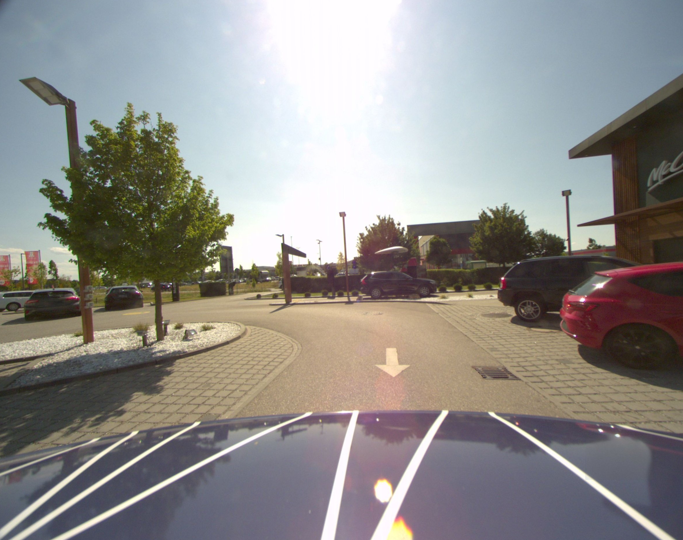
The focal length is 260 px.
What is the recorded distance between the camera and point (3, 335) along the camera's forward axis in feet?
32.7

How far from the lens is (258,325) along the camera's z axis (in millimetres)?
9131

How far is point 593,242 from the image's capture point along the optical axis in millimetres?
45930

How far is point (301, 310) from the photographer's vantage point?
12.8m

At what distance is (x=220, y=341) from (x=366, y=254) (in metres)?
16.6

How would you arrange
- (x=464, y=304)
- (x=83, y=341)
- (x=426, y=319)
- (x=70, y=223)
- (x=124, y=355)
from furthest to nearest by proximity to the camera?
(x=464, y=304) → (x=426, y=319) → (x=83, y=341) → (x=124, y=355) → (x=70, y=223)

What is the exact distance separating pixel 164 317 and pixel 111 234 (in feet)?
28.7

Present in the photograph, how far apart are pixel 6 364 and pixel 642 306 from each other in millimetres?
11596

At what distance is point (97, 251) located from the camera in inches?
212

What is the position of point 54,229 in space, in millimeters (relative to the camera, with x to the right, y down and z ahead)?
(-5128, -720, 5090)

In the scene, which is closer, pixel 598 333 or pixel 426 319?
pixel 598 333

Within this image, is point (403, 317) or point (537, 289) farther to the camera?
point (403, 317)

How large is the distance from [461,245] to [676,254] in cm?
4559

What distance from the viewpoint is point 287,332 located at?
26.1 feet

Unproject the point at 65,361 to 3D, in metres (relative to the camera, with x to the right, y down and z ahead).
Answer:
(-5.81, 1.94, 5.88)

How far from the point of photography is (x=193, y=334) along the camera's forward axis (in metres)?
7.70

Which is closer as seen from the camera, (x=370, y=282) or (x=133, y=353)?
(x=133, y=353)

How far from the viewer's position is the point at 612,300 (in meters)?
3.62

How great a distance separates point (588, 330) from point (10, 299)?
1277 inches

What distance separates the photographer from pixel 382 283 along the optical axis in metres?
15.6

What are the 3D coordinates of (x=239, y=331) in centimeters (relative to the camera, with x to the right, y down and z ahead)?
(-295, 180, 783)

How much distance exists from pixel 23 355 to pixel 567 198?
2407cm

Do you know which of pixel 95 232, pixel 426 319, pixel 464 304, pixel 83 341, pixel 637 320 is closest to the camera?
pixel 637 320
